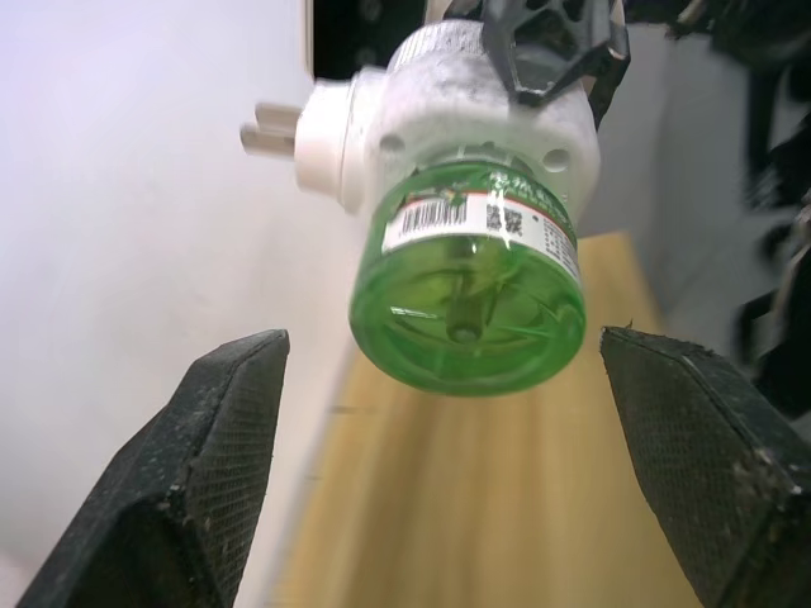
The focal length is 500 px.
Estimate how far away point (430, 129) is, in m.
0.11
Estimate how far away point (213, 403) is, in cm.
6.7
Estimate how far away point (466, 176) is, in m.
0.10
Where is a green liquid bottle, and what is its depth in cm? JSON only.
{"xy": [446, 310], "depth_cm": 10.0}
